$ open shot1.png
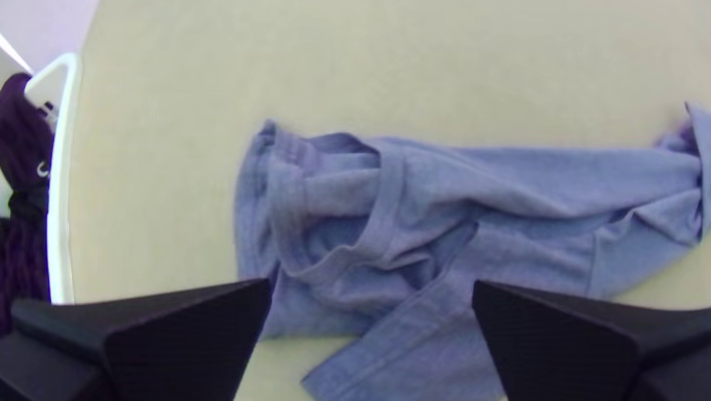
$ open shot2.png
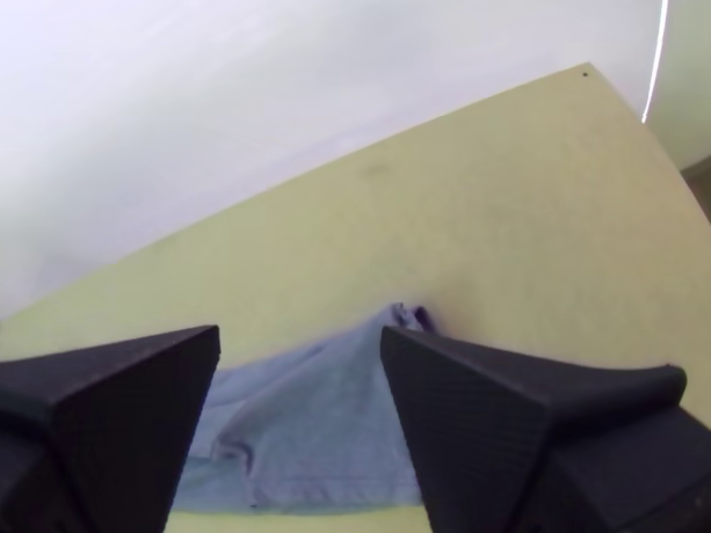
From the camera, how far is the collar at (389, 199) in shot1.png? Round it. ~0.20 metres
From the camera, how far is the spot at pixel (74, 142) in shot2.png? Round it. ~0.46 metres
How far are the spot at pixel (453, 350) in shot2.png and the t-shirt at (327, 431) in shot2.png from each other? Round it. ~0.30 metres
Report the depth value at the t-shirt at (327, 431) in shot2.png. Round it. ~0.34 metres
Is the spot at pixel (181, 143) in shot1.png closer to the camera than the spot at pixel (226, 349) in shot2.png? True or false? true
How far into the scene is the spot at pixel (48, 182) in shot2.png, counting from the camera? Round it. ~0.51 metres
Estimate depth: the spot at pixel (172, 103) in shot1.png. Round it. ~0.27 metres
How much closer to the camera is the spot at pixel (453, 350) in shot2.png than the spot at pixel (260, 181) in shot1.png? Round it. 0.15 metres
